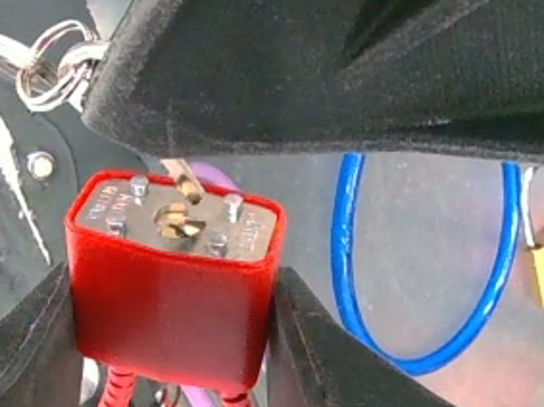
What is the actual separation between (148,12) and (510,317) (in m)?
0.544

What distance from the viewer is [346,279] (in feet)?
1.455

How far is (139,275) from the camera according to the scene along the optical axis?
0.115m

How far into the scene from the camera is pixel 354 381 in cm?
9.0

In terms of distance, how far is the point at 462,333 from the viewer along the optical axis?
535mm

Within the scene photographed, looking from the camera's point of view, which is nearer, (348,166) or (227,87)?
(227,87)

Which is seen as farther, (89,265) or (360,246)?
(360,246)

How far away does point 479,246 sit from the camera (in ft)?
1.767

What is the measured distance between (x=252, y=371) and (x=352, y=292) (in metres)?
0.327

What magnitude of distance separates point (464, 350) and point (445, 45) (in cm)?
49.7

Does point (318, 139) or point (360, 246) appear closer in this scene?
point (318, 139)

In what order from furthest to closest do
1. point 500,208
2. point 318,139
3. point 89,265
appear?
point 500,208, point 89,265, point 318,139

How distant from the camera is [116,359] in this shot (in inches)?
5.06

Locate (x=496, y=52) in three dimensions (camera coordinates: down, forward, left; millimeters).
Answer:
(-15, 77, -22)

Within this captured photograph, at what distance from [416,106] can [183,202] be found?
0.152 ft

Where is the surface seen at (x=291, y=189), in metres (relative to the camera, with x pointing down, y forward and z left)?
(-0.008, 0.417, -0.010)

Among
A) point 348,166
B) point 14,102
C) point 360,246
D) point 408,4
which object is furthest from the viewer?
point 360,246

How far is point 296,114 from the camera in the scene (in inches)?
3.55

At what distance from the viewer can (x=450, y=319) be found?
0.531 meters

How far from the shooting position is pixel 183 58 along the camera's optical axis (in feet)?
0.280

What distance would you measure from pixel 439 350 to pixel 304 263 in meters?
0.146

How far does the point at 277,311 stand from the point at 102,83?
48mm

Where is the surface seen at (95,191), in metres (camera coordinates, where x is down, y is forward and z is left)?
(-0.002, 0.119, 0.028)
